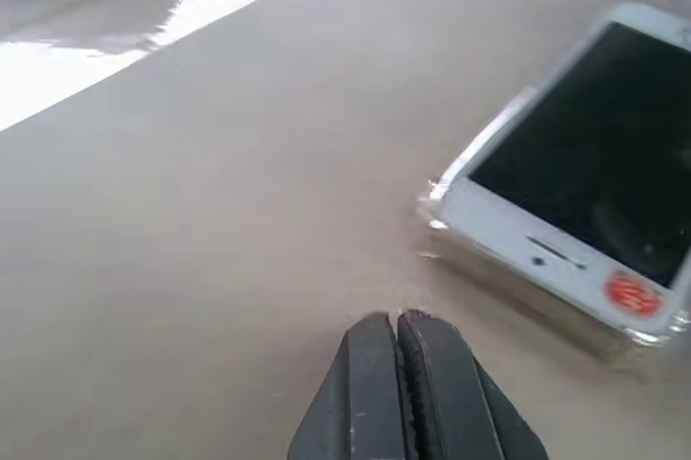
Which side edge of the image, left or right, would the white smartphone reach first if pushed sideways along the shortest route out?
A: right
B: left

A

If you were moving the white smartphone instead, would you move it left or right, as the camera sees it, to put it dead centre?
A: left
B: right

A

